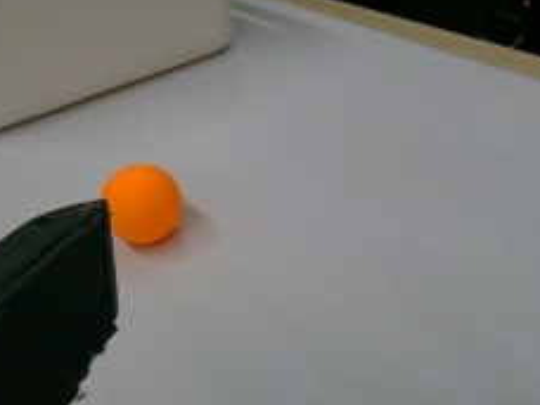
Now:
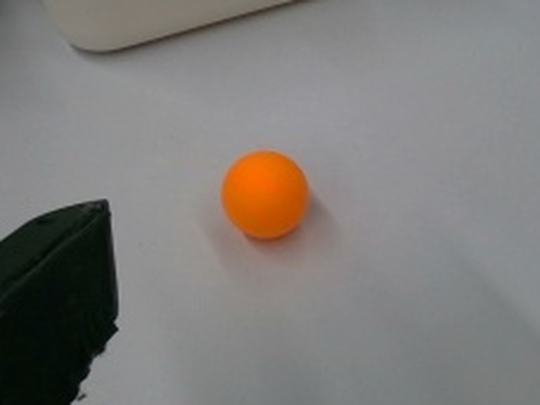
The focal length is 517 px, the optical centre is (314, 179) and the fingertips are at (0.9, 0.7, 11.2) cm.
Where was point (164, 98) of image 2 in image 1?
[48, 158]
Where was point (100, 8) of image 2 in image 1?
out of view
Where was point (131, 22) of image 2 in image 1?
[11, 98]
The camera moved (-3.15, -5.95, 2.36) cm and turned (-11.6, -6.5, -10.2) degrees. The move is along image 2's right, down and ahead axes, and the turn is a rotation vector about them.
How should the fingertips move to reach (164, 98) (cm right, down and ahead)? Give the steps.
Same point in image 1: (48, 158)
Lens distortion: small
Corrected for the turn = (48, 158) rotated by (11.6, 6.5, 10.2) degrees = (127, 13)
Parallax in y = 13 - 98 = -85 px
Pixels from centre = 13 - 179 = -166 px
Depth = (focal length × move down - pixels from centre × move ahead) / parallax = (517 × (-5.95) - (-166) × 2.36) / (-85) = (-3076.15 - (-391.76)) / (-85) = -2684.39 / (-85) = 31.6 cm
Right of the camera = (x - centre x) × depth / focal length = (164 - 314) × 31.6 / 517 = -9.2 cm
Down from the camera = (y - centre y) × depth / focal length = (98 - 179) × 31.6 / 517 = -5.0 cm
From the fingertips = (right, down, depth) - fingertips = (-9.2, -5.0, 31.6) - (0.9, 0.7, 11.2) = (-10.1, -5.7, 20.4) cm
Between the fingers? no
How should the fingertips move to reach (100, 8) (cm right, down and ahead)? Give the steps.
Same point in image 1: out of view, so can't triangulate
Depth by eye ≈ 31.0 cm
Right of the camera ≈ -12.9 cm
Down from the camera ≈ -10.4 cm
From the fingertips = (right, down, depth) - fingertips = (-12.9, -10.4, 31.0) - (0.9, 0.7, 11.2) = (-13.8, -11.1, 19.8) cm
Between the fingers? no
